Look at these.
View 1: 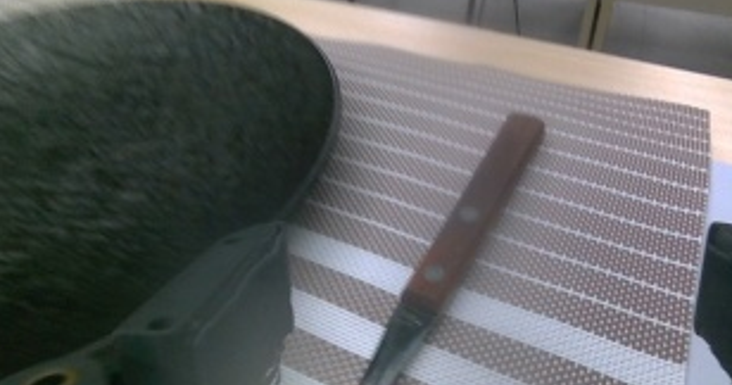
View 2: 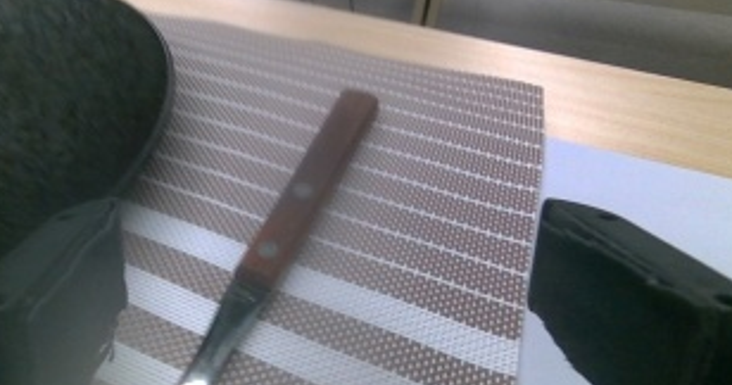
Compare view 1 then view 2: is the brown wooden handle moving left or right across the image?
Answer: left
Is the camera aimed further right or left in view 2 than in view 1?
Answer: right
